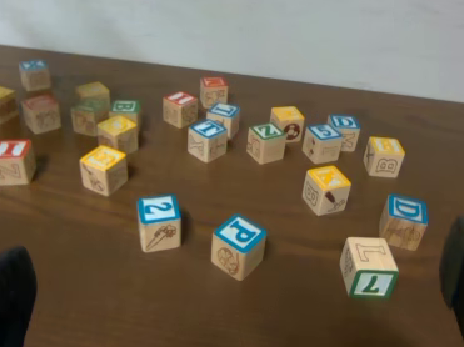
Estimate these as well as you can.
Q1. Could you tell me whether the blue-faced cube at (404, 217) would fit into a gap 67 mm wide? (yes/no)
A1. Yes

Q2. From the camera, how far is the block at (240, 236)? Report lengths in millimeters. No need to be exact.
A2. 293 mm

